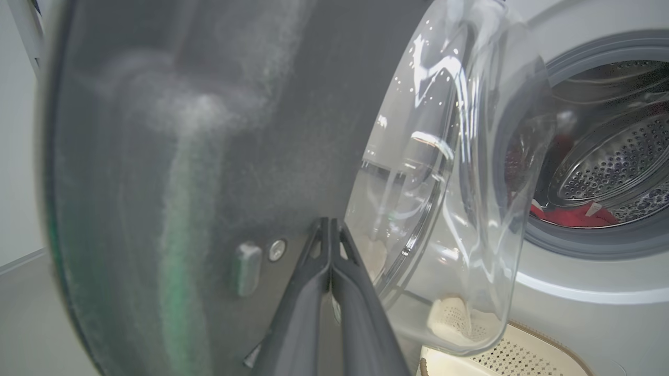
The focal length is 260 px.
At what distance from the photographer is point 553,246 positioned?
0.40m

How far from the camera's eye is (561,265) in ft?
1.31

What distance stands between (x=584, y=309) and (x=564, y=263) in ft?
0.29

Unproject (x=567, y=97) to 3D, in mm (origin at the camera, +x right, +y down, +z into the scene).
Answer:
(330, -120, 343)

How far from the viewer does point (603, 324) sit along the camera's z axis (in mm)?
391

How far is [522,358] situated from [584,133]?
417 mm

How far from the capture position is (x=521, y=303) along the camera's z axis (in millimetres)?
452

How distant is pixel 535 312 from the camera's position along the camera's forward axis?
0.45 meters

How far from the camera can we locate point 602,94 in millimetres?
326

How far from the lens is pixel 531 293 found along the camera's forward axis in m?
0.43

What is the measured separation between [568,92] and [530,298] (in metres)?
0.35

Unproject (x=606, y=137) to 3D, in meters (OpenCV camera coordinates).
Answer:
(0.393, -0.066, 0.347)

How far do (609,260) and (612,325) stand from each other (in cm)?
12.3

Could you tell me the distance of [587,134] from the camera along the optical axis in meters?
0.36

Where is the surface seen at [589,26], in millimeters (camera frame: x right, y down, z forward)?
(303, -185, 279)

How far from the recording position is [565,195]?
0.41 metres
